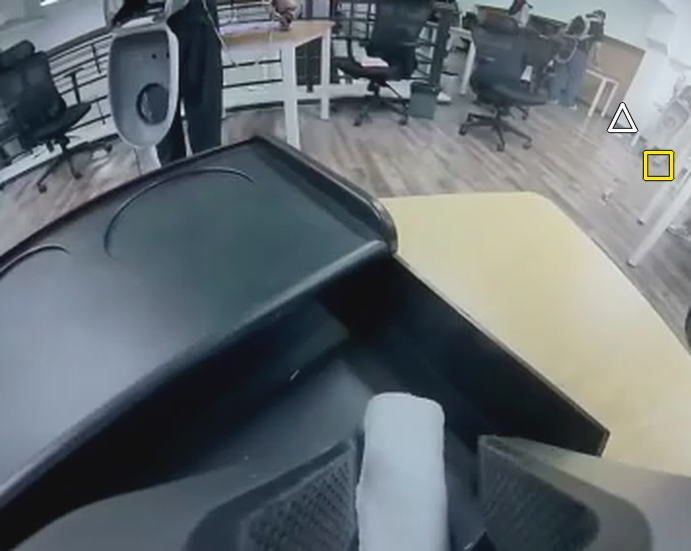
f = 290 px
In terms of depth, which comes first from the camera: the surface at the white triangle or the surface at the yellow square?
the surface at the yellow square
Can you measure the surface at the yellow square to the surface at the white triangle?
1.56 m
